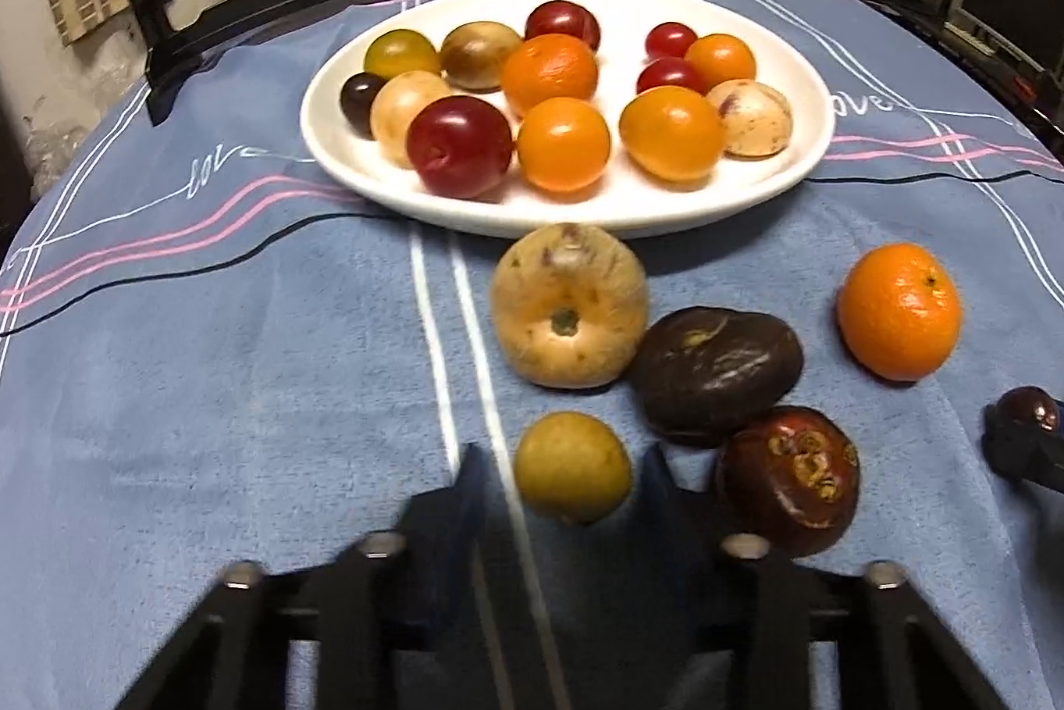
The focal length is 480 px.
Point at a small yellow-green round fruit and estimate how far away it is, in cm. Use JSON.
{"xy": [574, 478], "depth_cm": 10.6}
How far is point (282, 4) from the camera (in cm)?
31.6
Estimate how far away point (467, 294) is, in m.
0.152
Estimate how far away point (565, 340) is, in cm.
12.5
